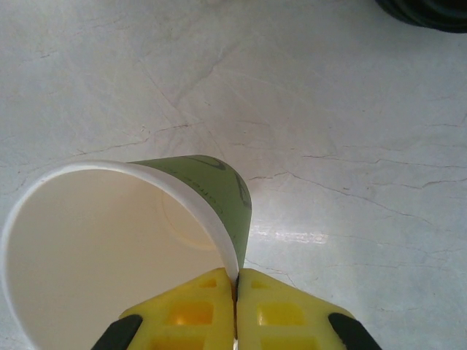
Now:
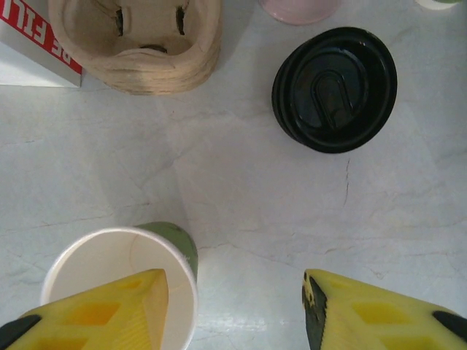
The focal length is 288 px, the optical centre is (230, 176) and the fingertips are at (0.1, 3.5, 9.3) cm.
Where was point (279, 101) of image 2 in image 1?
out of view
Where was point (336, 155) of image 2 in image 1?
[461, 37]
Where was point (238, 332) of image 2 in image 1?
[299, 271]
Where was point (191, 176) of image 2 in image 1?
[237, 86]
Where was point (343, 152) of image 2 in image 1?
out of view
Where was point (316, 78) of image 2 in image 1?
out of view
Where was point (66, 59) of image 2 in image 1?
out of view
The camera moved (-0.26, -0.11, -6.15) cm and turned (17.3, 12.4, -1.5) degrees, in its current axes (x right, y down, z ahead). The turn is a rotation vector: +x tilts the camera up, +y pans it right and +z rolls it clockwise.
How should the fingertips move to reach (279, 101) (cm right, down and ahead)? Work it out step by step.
In image 1: out of view, so can't triangulate
Depth by eye ≈ 21.7 cm
Right of the camera = (x - centre x) · depth / focal length = (279 - 230) · 21.7 / 288 = 3.7 cm
Down from the camera = (y - centre y) · depth / focal length = (101 - 176) · 21.7 / 288 = -5.7 cm
Offset = (right, down, depth) - fingertips = (3.7, -5.7, 21.7) - (0.1, 3.5, 9.3) = (3.6, -9.2, 12.4) cm
Would the fingertips close on that exact spot? no
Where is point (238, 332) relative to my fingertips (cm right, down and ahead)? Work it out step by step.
In image 1: (299, 271)
Lens distortion: small
Corrected for the turn = (299, 271) rotated by (-17.3, -12.4, 1.5) degrees = (237, 378)
Disparity in y = 378 - 332 = 46 px
Pixels from centre = 378 - 176 = 202 px
Depth = (focal length · move down - pixels from centre · move ahead) / disparity = (288 · (-0.11) - 202 · (-6.15)) / 46 = (-31.68 - (-1242.3)) / 46 = 1210.62 / 46 = 26.3 cm
Right of the camera ≈ 0.7 cm
Down from the camera ≈ 14.5 cm
Offset = (right, down, depth) - fingertips = (0.7, 14.5, 26.3) - (0.1, 3.5, 9.3) = (0.6, 11.0, 17.0) cm
Would the fingertips close on that exact spot? no
